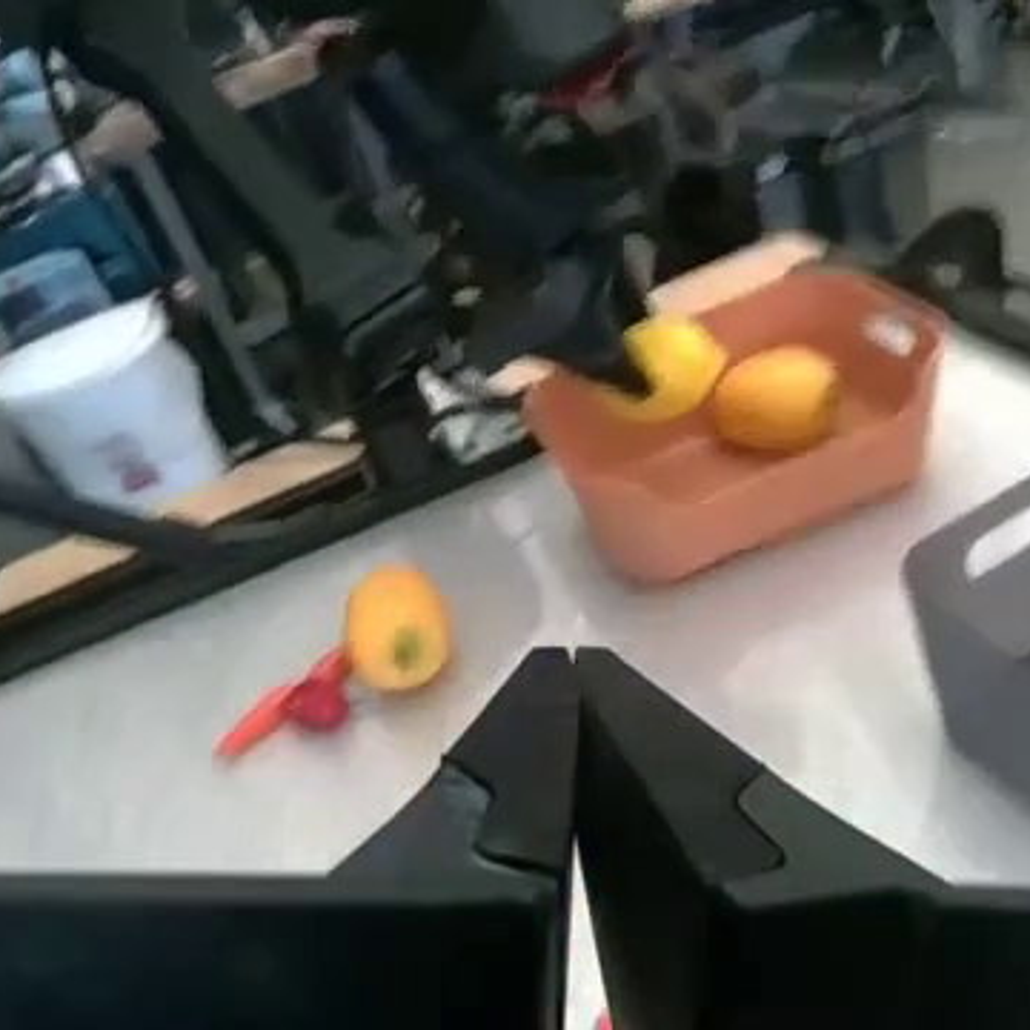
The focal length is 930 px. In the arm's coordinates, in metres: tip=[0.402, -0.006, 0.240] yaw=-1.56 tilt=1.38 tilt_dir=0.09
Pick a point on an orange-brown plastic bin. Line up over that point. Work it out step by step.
Orange-brown plastic bin: pixel (693, 527)
Going straight down, the gripper lands: below the image
Error right in the image ≈ 0.018 m
Error up in the image ≈ 0.311 m
Image right, in the arm's axes = (cos(yaw), sin(yaw)) = (cos(-1.56), sin(-1.56)) = (0.011, -1.000)
Image up, in the arm's axes = (-sin(yaw), cos(yaw)) = (1.000, 0.011)
Move = error right × image right + error up × image up = 0.018 × (0.011, -1.000) + 0.311 × (1.000, 0.011) = (0.311, -0.015) m
New position = tip + move = (0.402, -0.006) + (0.311, -0.015) = (0.713, -0.021) m
Length of the move = √(0.311² + (-0.015)²) = 0.311 m
Lined up already (within 0.02 m)? 0.311 ≥ 0.02, so no
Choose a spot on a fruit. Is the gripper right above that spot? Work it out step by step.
Fruit: pixel (393, 605)
Going straight down, the gripper lands: below the image
Error right in the image ≈ -0.136 m
Error up in the image ≈ 0.296 m
Image right, in the arm's axes = (cos(yaw), sin(yaw)) = (cos(-1.56), sin(-1.56)) = (0.011, -1.000)
Image up, in the arm's axes = (-sin(yaw), cos(yaw)) = (1.000, 0.011)
Move = error right × image right + error up × image up = -0.136 × (0.011, -1.000) + 0.296 × (1.000, 0.011) = (0.295, 0.139) m
New position = tip + move = (0.402, -0.006) + (0.295, 0.139) = (0.697, 0.133) m
Length of the move = √(0.295² + 0.139²) = 0.326 m
Lined up (within 0.02 m)? 0.326 ≥ 0.02, so no
